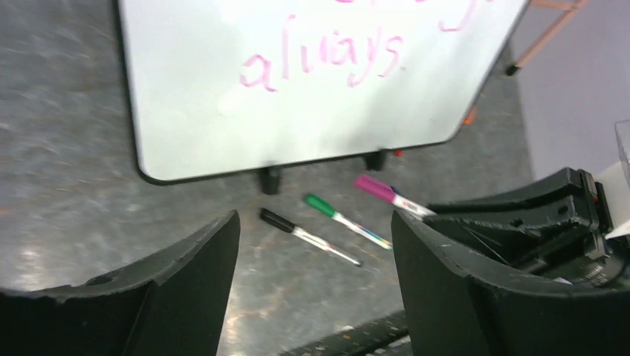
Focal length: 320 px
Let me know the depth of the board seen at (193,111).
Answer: Depth: 23.9 cm.
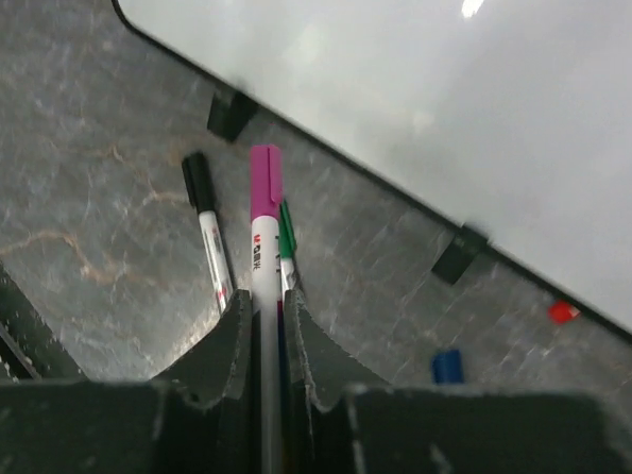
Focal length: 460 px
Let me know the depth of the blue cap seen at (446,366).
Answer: Depth: 23.1 cm.
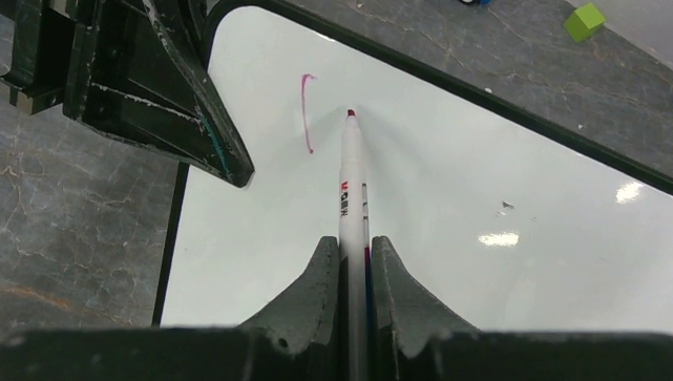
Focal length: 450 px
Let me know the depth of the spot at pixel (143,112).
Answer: Depth: 22.4 cm.
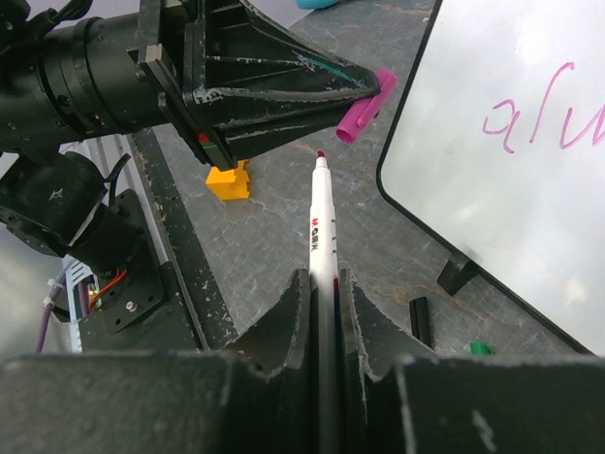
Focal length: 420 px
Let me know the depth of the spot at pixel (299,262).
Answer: Depth: 39.4 cm.
